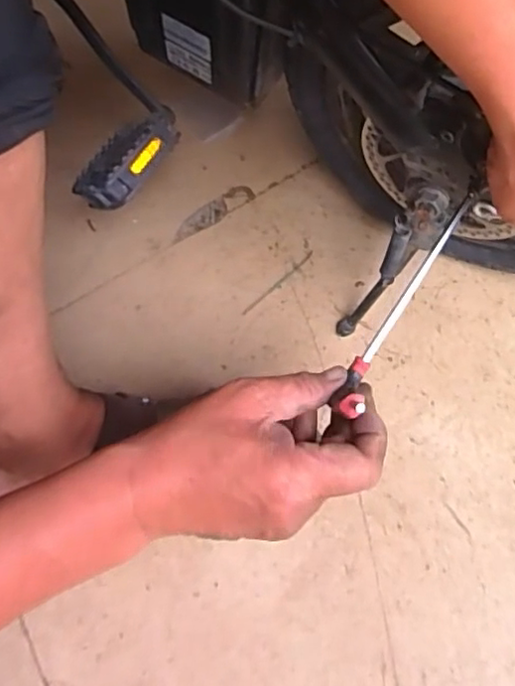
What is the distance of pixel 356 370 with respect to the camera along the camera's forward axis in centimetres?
40.6

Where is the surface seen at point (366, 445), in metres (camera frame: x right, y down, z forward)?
(0.063, 0.056, 0.355)

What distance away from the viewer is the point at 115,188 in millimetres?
549

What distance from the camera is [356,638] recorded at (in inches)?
19.60

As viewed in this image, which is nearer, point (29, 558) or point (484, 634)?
point (29, 558)

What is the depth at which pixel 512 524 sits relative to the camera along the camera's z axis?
508mm

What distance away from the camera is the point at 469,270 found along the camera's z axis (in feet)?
2.025

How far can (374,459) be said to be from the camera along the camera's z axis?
350 millimetres

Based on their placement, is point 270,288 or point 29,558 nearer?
point 29,558

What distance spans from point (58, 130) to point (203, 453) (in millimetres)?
626

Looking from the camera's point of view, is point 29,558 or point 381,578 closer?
point 29,558

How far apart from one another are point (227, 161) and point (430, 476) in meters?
0.440

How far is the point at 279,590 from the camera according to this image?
0.521m

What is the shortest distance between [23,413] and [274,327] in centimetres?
25.4

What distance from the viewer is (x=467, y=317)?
0.592 metres

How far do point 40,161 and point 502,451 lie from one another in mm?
428

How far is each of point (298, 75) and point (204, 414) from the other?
32.5 centimetres

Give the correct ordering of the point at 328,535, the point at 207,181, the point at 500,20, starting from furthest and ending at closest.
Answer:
the point at 207,181
the point at 328,535
the point at 500,20

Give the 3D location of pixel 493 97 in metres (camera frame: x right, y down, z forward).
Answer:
(0.117, -0.122, 0.278)

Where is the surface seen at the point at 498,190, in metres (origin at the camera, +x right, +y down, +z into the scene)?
(0.143, -0.091, 0.339)

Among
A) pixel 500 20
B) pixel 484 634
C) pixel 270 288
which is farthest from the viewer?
pixel 270 288

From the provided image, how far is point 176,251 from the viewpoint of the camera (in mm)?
705

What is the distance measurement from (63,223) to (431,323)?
1.447ft
